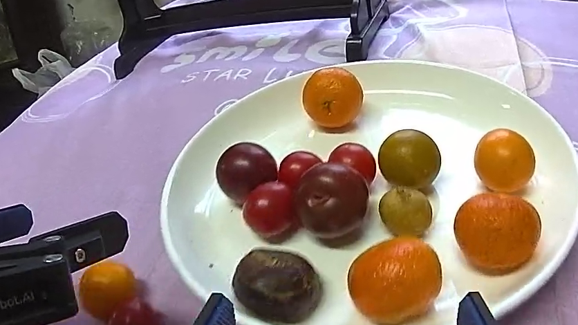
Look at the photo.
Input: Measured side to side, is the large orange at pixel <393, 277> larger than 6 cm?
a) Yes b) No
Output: b)
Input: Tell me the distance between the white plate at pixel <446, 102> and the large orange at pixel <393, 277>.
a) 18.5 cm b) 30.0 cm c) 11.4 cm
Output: a)
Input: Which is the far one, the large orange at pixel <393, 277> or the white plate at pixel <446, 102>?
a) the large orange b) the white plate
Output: b)
